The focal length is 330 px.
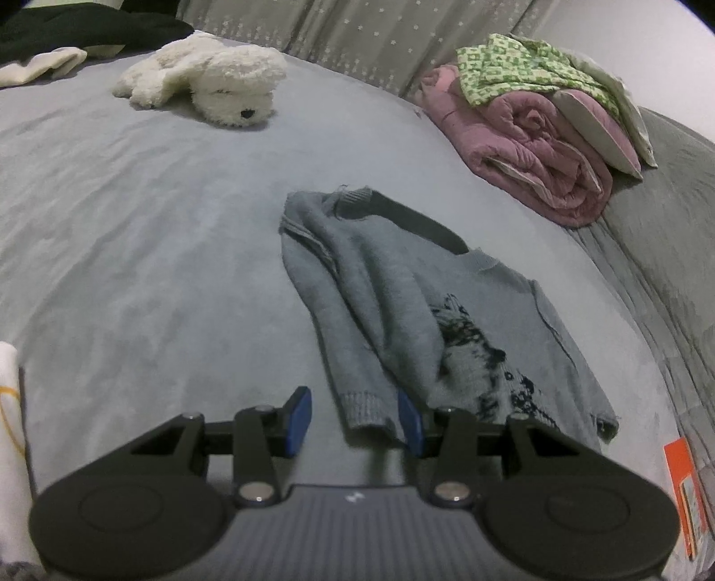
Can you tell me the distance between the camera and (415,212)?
0.346 m

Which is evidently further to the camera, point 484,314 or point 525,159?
point 525,159

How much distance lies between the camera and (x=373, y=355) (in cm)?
21.6

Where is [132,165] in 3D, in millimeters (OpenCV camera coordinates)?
(-207, -140, 238)

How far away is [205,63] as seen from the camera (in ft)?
0.976

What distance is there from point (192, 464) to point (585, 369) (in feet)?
1.337

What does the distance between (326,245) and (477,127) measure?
0.749m

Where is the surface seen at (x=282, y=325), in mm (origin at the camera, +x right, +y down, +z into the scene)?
(-44, 6, 204)

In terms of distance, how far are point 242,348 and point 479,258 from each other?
283mm

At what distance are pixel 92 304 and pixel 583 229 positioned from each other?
1146mm

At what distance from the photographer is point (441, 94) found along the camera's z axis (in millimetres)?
960

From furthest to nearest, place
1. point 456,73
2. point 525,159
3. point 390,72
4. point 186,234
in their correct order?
point 390,72 > point 456,73 > point 525,159 > point 186,234

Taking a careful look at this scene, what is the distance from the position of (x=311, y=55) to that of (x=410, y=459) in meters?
2.297

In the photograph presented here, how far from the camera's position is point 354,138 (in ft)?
1.682

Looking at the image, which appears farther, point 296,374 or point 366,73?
point 366,73

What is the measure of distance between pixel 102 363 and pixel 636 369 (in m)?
0.736

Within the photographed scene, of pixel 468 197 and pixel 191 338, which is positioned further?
pixel 468 197

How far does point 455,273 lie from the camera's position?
34.2 centimetres

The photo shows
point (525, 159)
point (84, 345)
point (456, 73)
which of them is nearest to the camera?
point (84, 345)

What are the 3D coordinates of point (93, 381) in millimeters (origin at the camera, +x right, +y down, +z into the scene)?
(-129, 33, 127)

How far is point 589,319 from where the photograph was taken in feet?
1.554

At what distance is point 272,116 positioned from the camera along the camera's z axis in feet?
1.460

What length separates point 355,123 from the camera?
0.585 m
